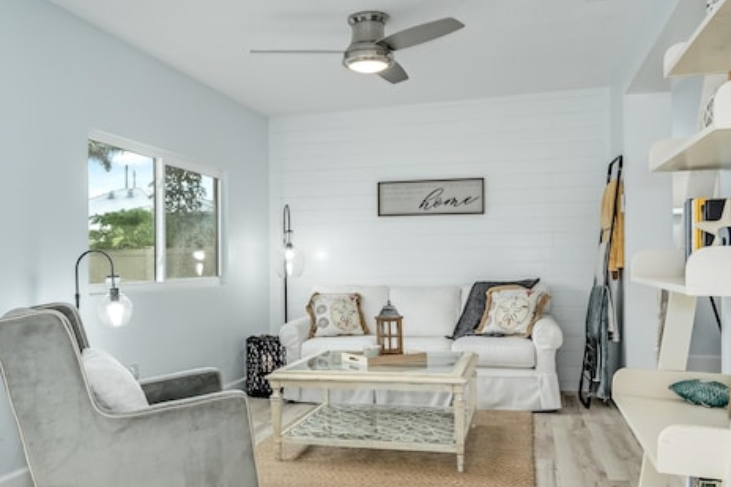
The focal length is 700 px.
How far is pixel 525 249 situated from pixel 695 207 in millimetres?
4187

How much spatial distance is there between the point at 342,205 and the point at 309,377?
296 centimetres

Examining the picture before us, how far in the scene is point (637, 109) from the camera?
5093 mm

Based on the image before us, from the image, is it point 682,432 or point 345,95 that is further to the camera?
point 345,95

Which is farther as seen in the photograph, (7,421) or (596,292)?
(596,292)

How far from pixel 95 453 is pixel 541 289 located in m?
4.08

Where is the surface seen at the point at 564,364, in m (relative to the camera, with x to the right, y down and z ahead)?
(1.66, 1.02, 5.91)

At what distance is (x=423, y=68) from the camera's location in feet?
16.9

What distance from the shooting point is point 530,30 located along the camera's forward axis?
440 cm

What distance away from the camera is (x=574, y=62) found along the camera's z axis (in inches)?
202

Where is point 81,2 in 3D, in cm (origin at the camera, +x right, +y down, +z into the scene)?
(-151, -128, 363)

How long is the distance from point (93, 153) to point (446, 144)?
324 centimetres

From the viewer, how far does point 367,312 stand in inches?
239

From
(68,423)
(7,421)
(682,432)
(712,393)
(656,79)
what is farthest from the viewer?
(656,79)

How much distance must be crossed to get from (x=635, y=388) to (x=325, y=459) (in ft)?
7.06

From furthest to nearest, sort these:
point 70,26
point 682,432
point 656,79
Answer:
point 656,79
point 70,26
point 682,432

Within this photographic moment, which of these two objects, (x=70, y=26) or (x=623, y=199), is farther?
(x=623, y=199)

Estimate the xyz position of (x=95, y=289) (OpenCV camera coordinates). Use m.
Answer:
(-1.56, 0.26, 3.92)

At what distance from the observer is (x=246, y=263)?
6066mm

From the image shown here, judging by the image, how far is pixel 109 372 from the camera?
250 cm

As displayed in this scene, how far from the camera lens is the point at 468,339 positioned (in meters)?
5.35

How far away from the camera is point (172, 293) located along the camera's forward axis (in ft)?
15.6

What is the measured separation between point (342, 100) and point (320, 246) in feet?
4.51
